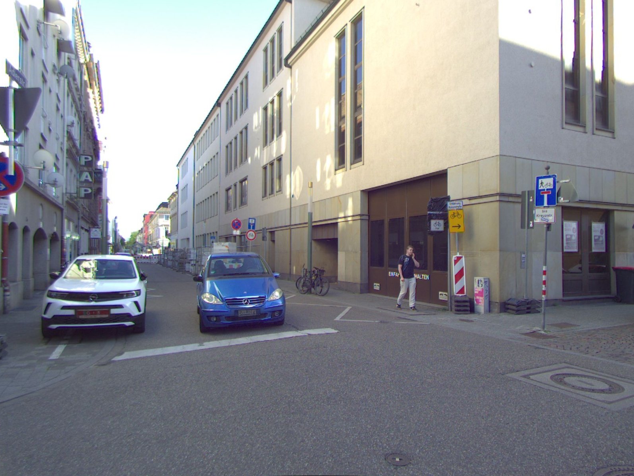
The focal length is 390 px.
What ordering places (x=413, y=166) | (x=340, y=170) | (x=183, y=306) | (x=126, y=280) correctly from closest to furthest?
(x=126, y=280) < (x=183, y=306) < (x=413, y=166) < (x=340, y=170)

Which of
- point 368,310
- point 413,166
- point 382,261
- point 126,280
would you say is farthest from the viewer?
point 382,261

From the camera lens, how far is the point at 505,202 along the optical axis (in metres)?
10.4

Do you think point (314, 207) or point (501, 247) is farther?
point (314, 207)

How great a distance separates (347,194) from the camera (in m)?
16.9

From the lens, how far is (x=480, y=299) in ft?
33.9

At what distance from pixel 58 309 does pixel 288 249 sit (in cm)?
1621

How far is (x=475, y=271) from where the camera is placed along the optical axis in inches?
423

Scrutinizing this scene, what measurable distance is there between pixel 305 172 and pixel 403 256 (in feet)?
35.2

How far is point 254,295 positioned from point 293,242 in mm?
14183

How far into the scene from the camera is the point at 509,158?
34.1ft

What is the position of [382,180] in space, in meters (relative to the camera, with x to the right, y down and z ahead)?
(2.49, -2.08, 14.64)

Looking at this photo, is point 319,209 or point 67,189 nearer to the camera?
point 319,209

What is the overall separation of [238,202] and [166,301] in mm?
21198

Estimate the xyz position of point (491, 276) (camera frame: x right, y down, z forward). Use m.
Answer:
(4.64, 0.97, 10.28)

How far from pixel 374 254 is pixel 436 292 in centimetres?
433

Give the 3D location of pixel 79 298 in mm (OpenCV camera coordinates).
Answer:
(-4246, 1037, 7025)

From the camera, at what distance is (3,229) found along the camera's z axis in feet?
32.7

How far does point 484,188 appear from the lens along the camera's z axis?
1050 cm

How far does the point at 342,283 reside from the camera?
1724 centimetres

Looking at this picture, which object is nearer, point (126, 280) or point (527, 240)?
point (126, 280)

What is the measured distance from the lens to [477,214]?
35.1 feet

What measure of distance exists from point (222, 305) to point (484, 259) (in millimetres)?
7003
